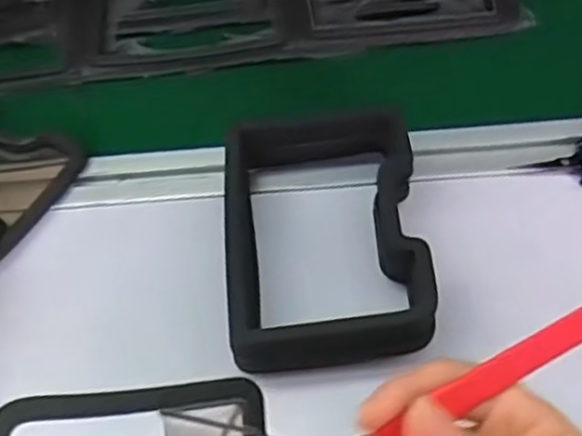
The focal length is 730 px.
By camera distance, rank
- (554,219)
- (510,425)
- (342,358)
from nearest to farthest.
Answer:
1. (510,425)
2. (342,358)
3. (554,219)

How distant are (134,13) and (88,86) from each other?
0.243 feet

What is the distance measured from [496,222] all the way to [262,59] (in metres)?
0.215

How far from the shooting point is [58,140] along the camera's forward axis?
498 mm

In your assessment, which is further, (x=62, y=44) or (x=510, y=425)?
(x=62, y=44)

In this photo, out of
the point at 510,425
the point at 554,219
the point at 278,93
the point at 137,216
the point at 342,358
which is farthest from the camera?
the point at 278,93

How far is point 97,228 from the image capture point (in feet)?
1.532

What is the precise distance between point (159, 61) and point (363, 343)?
0.907 ft

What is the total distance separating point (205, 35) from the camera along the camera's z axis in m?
0.553

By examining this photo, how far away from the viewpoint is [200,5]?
57.1cm

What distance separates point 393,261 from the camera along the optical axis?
401 millimetres

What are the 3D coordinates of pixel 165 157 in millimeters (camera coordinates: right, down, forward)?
(-85, -41, 505)

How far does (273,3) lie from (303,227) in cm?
19.7

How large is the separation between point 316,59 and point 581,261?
23.8 cm

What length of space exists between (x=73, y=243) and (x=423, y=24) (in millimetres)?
289

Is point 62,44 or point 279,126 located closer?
point 279,126

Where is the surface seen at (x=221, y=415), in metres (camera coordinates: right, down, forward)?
(-0.028, 0.080, 0.298)

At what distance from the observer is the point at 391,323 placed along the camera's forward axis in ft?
1.264

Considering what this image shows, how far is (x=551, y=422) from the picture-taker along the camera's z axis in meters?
0.250

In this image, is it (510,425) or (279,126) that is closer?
(510,425)

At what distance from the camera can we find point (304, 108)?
0.540m

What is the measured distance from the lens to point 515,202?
43.7 centimetres

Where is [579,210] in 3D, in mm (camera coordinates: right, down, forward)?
(171, -5, 427)
